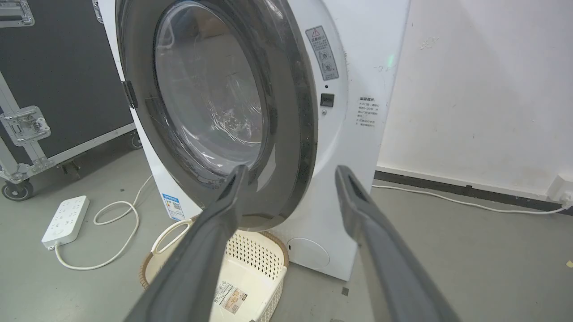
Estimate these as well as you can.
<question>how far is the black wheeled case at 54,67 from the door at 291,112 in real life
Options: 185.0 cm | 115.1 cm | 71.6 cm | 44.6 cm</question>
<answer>115.1 cm</answer>
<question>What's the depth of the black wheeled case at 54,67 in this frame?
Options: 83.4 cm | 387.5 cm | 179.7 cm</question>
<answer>83.4 cm</answer>
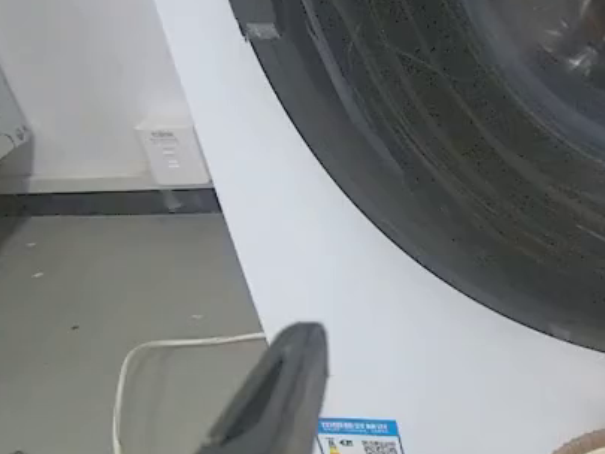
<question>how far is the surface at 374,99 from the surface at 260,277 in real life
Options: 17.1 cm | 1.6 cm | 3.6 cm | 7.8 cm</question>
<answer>17.1 cm</answer>
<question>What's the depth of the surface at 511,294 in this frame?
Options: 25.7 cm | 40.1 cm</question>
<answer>40.1 cm</answer>
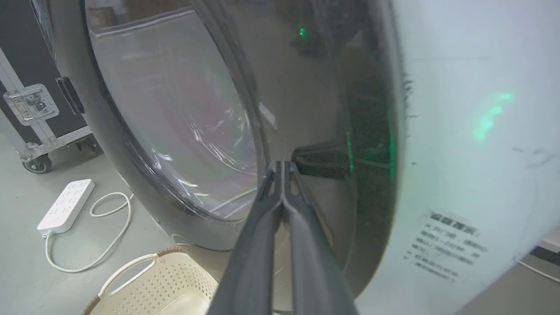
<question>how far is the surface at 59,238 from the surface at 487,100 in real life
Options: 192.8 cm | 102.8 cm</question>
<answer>102.8 cm</answer>
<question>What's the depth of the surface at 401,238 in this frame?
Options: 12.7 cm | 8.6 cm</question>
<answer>12.7 cm</answer>
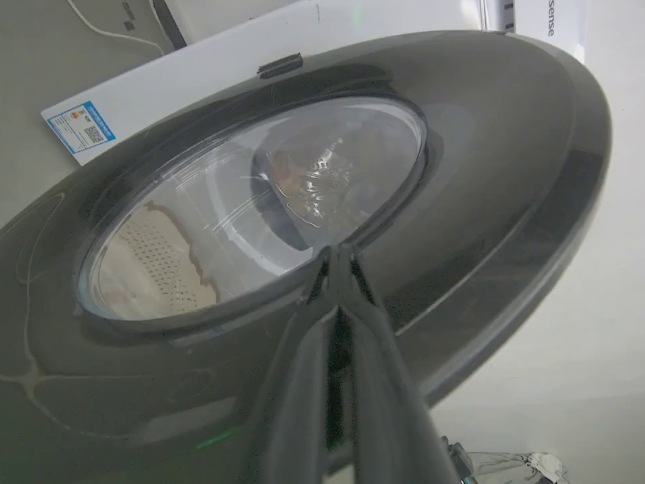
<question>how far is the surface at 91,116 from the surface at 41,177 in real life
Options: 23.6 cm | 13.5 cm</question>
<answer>13.5 cm</answer>
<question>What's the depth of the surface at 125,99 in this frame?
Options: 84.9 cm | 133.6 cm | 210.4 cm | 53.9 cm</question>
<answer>53.9 cm</answer>
